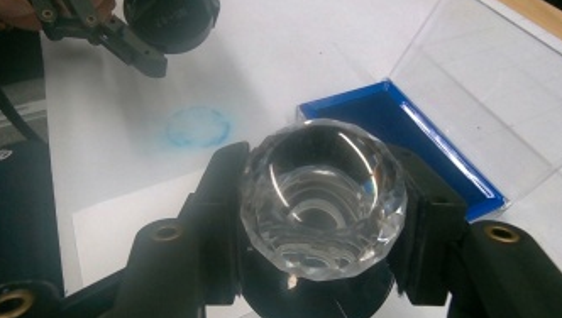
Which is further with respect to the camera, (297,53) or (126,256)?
(297,53)

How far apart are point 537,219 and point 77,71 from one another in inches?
14.96

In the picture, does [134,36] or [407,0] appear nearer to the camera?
[134,36]

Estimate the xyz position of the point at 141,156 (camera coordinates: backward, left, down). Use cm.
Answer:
(-26.6, 10.1, -0.2)

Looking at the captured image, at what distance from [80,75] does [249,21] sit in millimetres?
172

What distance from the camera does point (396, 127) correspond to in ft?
0.900

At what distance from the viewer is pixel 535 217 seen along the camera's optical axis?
0.806 feet

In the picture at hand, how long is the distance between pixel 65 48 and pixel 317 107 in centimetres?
24.8

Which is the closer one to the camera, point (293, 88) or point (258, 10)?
point (293, 88)

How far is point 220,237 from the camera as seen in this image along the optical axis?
76 millimetres

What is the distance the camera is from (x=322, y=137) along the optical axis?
0.090 metres

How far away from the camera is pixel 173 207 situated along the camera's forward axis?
23.9cm

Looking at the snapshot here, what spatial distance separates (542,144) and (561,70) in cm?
4.8

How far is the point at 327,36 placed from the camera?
0.375 m

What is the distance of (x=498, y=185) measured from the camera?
0.261 metres

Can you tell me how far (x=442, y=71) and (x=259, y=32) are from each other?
181 millimetres

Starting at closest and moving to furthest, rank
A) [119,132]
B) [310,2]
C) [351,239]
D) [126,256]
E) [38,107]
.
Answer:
[351,239]
[126,256]
[119,132]
[310,2]
[38,107]

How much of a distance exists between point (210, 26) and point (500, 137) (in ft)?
0.778

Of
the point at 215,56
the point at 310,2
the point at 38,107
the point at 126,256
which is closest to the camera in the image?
the point at 126,256

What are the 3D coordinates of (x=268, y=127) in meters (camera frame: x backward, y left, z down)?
(-0.289, 0.010, -0.025)

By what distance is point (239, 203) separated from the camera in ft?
0.269

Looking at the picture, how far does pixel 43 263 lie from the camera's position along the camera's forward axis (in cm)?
22.7

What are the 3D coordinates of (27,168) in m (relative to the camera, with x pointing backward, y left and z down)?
(-0.293, 0.202, 0.007)
